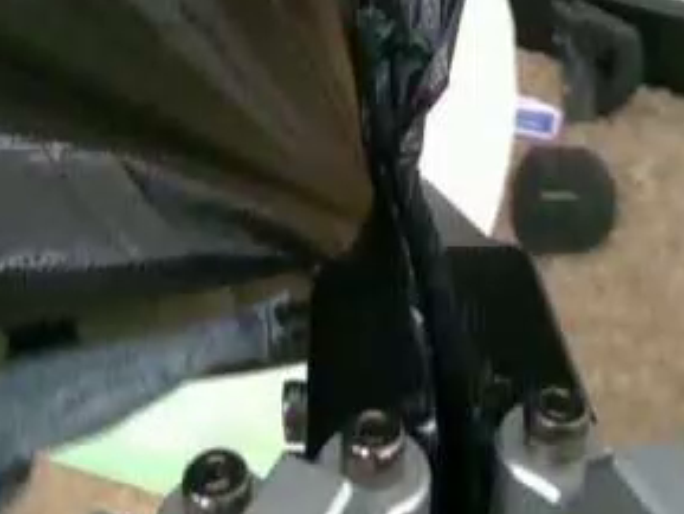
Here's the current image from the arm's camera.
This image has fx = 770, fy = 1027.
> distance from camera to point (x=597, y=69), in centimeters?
49 centimeters.
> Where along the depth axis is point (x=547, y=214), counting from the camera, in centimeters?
46 centimeters.
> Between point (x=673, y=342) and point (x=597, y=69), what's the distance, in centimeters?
14 centimeters.
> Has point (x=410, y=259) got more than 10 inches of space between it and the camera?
Nope.
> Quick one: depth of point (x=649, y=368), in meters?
0.40 meters.
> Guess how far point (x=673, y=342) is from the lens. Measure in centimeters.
41 centimeters.
